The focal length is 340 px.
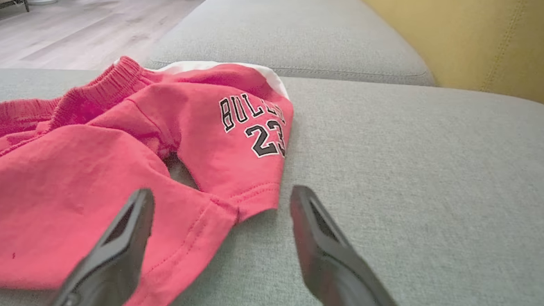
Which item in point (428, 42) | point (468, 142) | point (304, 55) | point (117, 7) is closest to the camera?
point (468, 142)

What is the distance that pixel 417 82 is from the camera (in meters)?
0.646

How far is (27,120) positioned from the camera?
0.243 m

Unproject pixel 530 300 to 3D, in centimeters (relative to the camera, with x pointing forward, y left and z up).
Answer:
(19.8, -13.9, -8.0)

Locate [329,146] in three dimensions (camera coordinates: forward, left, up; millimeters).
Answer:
(299, -47, 5)

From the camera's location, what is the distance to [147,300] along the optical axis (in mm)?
147

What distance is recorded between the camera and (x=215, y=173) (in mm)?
223

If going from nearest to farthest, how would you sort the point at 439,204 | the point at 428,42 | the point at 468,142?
the point at 439,204, the point at 468,142, the point at 428,42

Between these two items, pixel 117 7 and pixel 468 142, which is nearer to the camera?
pixel 468 142

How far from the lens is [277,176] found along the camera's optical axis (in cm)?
22.8

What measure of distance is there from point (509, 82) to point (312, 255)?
0.627 m

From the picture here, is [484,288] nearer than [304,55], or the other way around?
[484,288]

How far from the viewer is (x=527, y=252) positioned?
0.227m

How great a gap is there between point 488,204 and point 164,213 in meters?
0.223

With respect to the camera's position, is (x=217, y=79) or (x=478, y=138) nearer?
(x=217, y=79)

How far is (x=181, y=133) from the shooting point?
0.757 ft

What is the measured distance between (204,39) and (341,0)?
574mm

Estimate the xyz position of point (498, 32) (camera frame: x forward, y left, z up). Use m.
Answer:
(0.578, -0.341, 0.182)

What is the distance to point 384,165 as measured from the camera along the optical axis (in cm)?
28.4

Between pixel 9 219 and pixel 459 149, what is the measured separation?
1.127ft

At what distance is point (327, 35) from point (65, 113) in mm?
577

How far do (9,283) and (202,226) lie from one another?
10.5cm

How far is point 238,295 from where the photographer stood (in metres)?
0.176
